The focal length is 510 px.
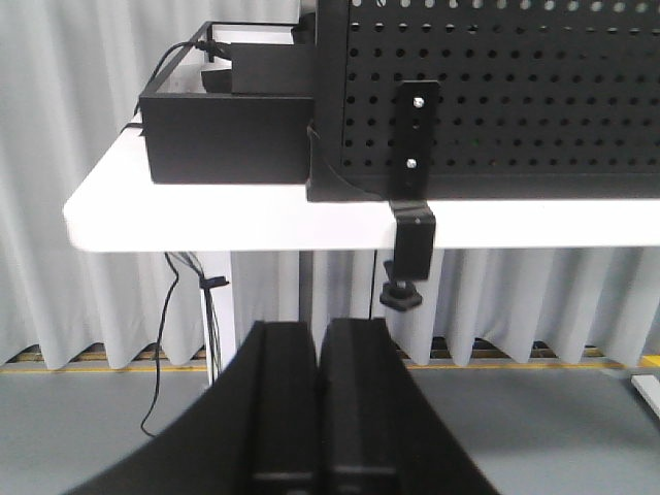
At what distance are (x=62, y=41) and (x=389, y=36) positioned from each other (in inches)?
35.24

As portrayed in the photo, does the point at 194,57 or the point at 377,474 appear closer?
the point at 377,474

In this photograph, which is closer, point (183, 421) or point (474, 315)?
point (183, 421)

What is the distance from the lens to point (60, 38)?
3.294 feet

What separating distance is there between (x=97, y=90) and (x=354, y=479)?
1167 millimetres

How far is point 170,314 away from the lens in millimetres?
1321

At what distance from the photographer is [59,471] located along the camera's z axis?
1116mm

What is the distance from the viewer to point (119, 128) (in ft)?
3.756

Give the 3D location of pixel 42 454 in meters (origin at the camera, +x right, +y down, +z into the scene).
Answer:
(-0.623, 0.518, 1.152)

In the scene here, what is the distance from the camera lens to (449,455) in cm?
7.4

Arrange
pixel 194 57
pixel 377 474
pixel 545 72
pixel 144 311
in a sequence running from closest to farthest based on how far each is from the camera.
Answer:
1. pixel 377 474
2. pixel 545 72
3. pixel 194 57
4. pixel 144 311

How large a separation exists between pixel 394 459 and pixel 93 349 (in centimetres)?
152.6

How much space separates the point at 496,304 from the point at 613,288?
0.999ft

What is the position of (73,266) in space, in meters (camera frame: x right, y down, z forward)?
(-0.621, 0.106, 1.296)

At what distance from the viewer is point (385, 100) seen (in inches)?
14.39

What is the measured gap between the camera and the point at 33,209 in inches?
46.63

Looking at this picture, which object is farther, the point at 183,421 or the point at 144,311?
the point at 144,311

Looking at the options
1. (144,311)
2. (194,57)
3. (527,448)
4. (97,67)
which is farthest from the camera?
(144,311)

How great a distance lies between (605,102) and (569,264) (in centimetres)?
107.7

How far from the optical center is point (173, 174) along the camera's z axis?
1.374 ft

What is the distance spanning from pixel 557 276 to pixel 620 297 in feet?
0.621

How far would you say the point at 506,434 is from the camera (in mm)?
1251

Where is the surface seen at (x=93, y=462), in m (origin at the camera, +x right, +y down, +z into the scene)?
(-0.502, 0.531, 1.140)
